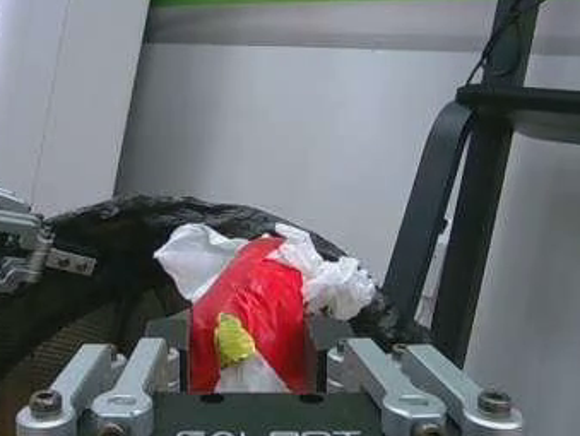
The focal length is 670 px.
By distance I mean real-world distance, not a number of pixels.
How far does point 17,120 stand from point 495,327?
2.573 feet

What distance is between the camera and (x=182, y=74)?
4.818 feet

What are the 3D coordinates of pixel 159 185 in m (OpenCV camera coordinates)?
(-0.293, -0.073, 1.484)

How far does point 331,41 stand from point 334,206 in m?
0.301

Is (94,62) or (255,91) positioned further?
(255,91)

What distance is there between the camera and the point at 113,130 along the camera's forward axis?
116.0 cm

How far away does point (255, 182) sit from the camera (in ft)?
4.323

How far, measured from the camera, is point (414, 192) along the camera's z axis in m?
0.797

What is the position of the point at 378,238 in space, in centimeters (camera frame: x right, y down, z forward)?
(14.5, 3.3, 114.1)

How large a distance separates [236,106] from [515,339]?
0.685 metres

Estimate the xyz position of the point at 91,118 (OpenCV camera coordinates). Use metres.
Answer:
(-0.342, -0.171, 1.119)

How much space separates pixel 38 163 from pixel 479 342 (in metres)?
0.736

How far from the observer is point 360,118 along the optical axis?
3.862 ft

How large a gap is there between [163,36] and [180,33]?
2.40 inches

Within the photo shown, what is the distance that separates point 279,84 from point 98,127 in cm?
36.5

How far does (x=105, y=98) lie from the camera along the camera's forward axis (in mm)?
1129

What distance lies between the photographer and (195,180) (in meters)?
1.420

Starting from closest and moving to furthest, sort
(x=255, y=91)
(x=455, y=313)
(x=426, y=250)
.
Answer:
(x=426, y=250) < (x=455, y=313) < (x=255, y=91)

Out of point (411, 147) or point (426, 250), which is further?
point (411, 147)

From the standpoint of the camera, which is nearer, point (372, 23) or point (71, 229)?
point (71, 229)

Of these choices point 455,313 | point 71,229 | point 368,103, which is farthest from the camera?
point 368,103

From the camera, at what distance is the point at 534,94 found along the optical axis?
0.684 meters

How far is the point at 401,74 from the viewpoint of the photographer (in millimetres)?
1131
